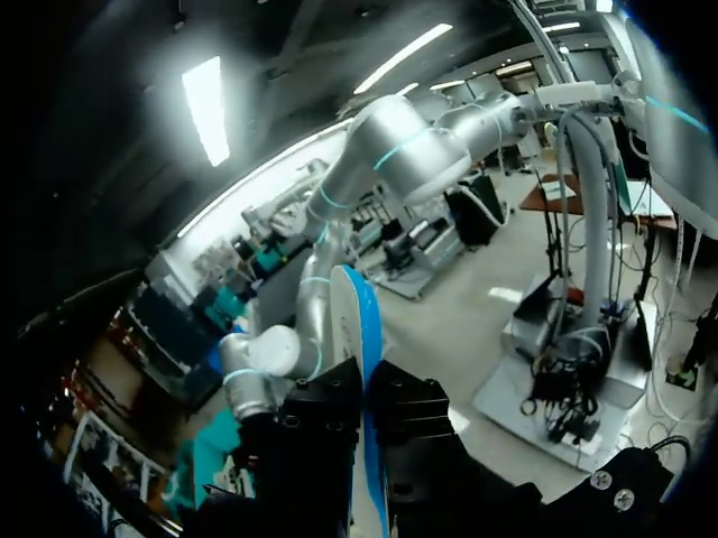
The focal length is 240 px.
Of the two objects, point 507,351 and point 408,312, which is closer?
point 507,351

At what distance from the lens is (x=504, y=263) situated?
1.73 m

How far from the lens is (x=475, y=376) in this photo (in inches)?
44.88

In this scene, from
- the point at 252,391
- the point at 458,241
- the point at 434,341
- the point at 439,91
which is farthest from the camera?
the point at 439,91

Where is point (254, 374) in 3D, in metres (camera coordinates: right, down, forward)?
(-0.206, 0.185, 0.379)

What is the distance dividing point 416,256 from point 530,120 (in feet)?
5.73

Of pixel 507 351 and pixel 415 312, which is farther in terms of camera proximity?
pixel 415 312

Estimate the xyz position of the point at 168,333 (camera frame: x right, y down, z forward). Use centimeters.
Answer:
(-152.0, 45.0, 132.8)

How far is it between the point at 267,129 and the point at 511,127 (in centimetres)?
466.7

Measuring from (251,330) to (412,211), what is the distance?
1750mm

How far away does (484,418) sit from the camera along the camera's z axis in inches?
35.42

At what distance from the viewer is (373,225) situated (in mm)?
3356

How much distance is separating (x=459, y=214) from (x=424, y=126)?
1.93 m

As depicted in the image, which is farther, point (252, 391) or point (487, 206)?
point (487, 206)

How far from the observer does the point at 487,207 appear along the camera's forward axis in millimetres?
1969

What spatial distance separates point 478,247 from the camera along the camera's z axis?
2106 mm

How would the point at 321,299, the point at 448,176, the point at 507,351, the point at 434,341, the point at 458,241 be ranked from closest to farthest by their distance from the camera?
1. the point at 448,176
2. the point at 321,299
3. the point at 507,351
4. the point at 434,341
5. the point at 458,241

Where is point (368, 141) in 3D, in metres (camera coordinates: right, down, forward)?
(0.005, -0.199, 0.314)

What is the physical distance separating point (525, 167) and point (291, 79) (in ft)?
12.89

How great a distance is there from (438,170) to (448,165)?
2.2 cm

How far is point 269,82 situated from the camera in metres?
2.20

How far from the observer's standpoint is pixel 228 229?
4656mm

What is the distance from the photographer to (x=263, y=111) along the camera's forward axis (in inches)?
113.92
